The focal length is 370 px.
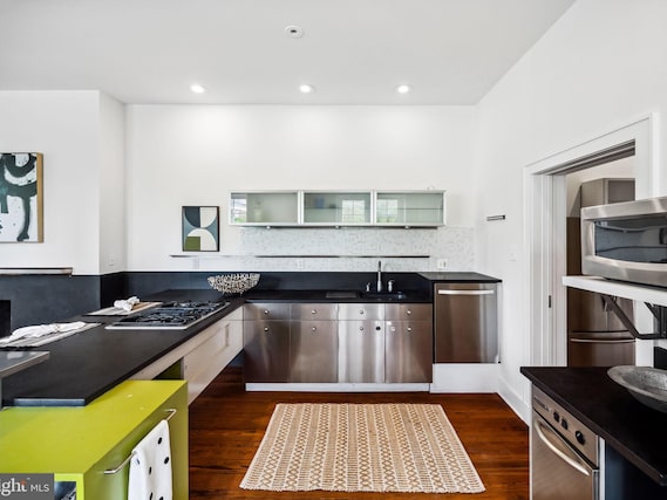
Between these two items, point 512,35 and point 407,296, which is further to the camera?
point 407,296

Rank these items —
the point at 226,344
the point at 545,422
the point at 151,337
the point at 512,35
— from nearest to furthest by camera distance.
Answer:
the point at 545,422, the point at 151,337, the point at 512,35, the point at 226,344

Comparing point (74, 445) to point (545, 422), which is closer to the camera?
point (74, 445)

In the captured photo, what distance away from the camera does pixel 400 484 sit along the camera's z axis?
2120 millimetres

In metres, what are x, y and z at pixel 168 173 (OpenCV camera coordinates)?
(-1.76, -0.81, 3.99)

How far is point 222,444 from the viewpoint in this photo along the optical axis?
2.59m

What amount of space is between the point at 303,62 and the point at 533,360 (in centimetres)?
296

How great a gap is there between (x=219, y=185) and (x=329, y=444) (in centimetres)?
278

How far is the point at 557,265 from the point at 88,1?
3567 mm

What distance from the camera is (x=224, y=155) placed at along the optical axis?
3.99 m

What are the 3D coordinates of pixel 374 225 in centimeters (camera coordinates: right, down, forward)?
(41, -24, 361)

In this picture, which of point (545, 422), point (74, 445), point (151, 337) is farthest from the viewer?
point (151, 337)

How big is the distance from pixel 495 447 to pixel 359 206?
7.54 feet

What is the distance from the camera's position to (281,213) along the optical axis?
12.1 feet

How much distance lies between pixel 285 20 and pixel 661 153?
2.25 metres

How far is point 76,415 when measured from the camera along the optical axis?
1266 millimetres

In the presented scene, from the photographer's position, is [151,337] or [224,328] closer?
[151,337]

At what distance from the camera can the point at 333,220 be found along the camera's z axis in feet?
12.0

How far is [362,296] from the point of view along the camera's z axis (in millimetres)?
3610

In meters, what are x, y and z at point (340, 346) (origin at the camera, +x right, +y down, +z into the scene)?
(0.07, 0.89, 3.39)

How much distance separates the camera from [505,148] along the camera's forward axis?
3.13m

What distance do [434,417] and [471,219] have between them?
6.78ft

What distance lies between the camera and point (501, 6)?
87.6 inches
